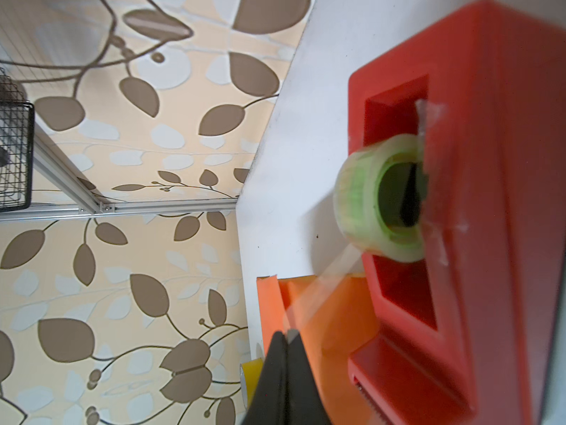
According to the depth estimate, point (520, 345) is 90 mm from the camera.
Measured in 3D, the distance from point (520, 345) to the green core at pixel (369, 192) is 81 mm.
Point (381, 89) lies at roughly 93 mm from the camera.
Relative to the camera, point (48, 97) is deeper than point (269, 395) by 295 mm.
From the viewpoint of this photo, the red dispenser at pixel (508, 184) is 73 mm away.
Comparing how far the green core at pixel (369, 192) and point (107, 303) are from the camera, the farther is point (107, 303).
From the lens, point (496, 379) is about 91 mm away.
